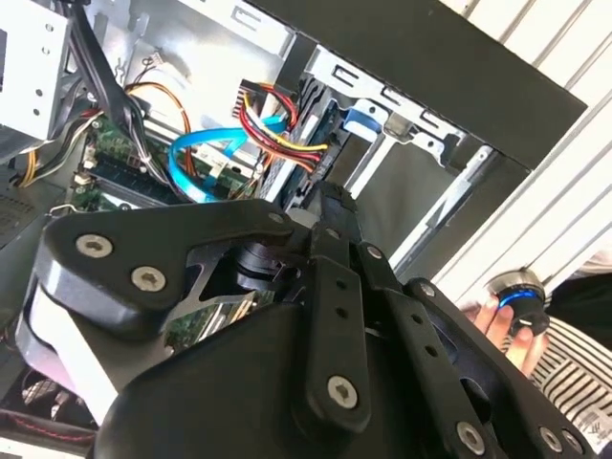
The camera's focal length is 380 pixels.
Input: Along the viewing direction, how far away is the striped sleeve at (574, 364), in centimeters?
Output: I'd say 64.5 centimeters.
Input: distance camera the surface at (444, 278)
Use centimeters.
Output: Its depth is about 44.9 centimeters.
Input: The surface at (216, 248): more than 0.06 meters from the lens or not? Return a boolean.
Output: True
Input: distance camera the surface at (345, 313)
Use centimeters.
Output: Roughly 8.3 centimeters.
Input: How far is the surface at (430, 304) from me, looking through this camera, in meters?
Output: 0.112 meters from the camera.
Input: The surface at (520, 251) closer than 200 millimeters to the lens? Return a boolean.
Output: False
